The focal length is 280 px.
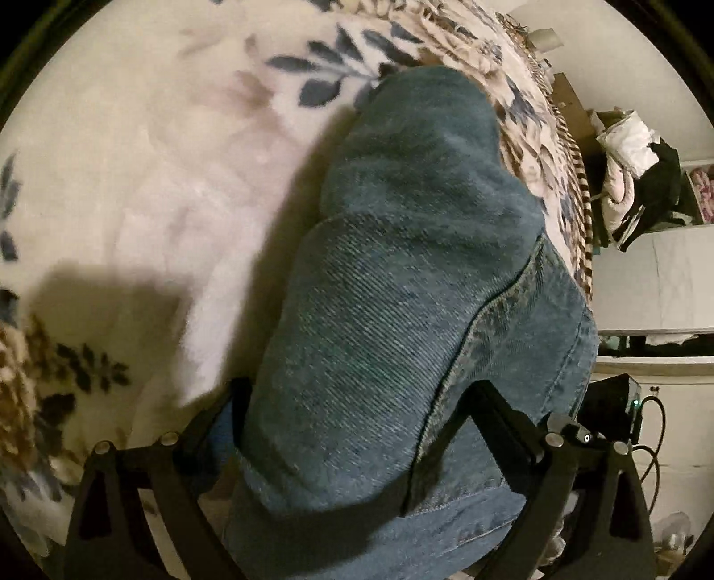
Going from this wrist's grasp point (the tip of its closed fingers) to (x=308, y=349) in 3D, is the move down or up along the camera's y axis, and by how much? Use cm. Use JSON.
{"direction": "up", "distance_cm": 2.1}

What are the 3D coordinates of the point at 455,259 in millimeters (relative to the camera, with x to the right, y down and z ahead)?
(31, -14, 81)

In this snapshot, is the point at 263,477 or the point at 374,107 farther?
the point at 374,107

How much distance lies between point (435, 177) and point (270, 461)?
0.108 meters

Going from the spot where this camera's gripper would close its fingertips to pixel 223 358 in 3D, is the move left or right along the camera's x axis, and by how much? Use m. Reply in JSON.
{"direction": "left", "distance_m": 0.049}

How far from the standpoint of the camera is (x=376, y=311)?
7.6 centimetres

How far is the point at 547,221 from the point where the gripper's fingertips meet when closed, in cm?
25.8

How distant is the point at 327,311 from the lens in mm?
78

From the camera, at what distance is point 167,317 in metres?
0.080

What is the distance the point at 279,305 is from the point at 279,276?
11 millimetres

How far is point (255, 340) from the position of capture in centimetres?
9.9

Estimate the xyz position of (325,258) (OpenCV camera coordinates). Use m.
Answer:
(-0.009, -0.013, 0.080)

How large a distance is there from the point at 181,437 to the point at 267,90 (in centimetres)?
14.1

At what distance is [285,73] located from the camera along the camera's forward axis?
0.093 meters

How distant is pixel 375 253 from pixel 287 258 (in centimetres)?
4.2

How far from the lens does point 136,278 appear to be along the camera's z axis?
0.071 m

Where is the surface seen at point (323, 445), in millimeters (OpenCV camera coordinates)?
(-10, 41, 71)

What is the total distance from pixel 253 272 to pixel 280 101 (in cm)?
8.0

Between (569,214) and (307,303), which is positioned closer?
(307,303)

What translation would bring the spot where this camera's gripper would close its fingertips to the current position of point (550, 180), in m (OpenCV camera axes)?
(0.242, -0.188, 0.120)

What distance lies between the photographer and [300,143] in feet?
0.333

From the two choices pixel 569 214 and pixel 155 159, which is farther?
pixel 569 214

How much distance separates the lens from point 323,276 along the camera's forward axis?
80 mm

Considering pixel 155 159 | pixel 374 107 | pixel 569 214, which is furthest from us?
pixel 569 214

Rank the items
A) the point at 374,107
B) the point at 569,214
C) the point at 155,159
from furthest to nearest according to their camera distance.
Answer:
the point at 569,214 > the point at 374,107 > the point at 155,159

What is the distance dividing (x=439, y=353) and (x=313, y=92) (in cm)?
12.9

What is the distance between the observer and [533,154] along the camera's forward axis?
23.0 cm
